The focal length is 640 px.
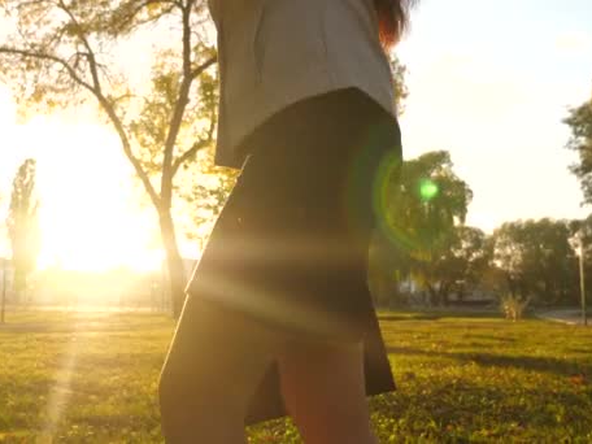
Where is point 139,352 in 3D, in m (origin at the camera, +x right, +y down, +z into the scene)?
(-2.91, 2.43, 11.78)

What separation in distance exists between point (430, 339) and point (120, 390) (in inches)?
440

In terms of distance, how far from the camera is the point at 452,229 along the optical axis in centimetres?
5047

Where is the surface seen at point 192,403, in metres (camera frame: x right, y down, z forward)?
(-0.18, 0.32, 1.12)

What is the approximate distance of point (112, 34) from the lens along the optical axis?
16982mm

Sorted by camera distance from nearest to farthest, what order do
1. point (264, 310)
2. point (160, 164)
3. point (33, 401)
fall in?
point (264, 310) < point (33, 401) < point (160, 164)

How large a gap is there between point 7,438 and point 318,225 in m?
4.10

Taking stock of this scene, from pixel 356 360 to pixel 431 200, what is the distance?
159 ft

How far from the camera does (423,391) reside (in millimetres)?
6769

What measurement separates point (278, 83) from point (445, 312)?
54.1 meters

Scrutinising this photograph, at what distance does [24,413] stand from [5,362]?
4.61 metres

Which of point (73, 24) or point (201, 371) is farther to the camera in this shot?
point (73, 24)

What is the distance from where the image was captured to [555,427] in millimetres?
4862

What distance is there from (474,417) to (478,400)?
0.90m

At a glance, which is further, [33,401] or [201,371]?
[33,401]

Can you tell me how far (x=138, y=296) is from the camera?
72639 millimetres

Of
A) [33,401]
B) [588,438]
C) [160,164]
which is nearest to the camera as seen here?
[588,438]

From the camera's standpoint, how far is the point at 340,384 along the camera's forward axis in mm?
1252

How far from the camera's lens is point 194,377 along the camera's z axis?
1.12 m

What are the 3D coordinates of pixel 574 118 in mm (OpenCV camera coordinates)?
(14769, -5485, 34732)

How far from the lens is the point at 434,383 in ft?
24.3

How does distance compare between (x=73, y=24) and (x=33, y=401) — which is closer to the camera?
(x=33, y=401)

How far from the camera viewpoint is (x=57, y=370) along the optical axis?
8.54 metres
